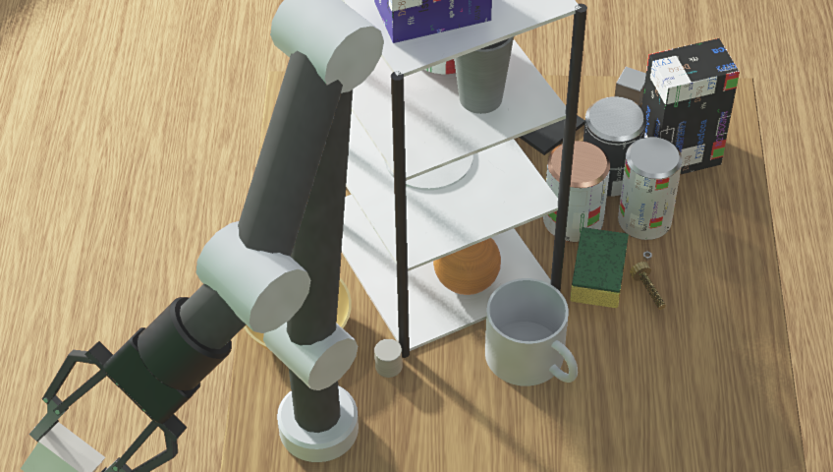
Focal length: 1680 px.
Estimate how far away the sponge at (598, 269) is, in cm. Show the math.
Actual size ≈ 9.4 cm
Edges: (593, 304), (604, 230)
Size in the image = √((604 − 593)² + (304 − 230)²) = 75 px
Distance from the camera = focal length × actual size / size in the image = 1680 × 9.4 / 75 = 210.6 cm
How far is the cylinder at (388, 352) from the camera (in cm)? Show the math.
Actual size ≈ 4.3 cm
Edges: (388, 339), (388, 377)
Size in the image = 377 − 339 = 38 px
Distance from the camera = focal length × actual size / size in the image = 1680 × 4.3 / 38 = 190.1 cm
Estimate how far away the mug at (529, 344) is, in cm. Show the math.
Actual size ≈ 12.2 cm
Edges: (523, 278), (533, 385)
Size in the image = √((533 − 523)² + (385 − 278)²) = 107 px
Distance from the camera = focal length × actual size / size in the image = 1680 × 12.2 / 107 = 191.6 cm
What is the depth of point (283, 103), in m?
1.439
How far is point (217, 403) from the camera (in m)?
2.775
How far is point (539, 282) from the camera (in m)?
1.911
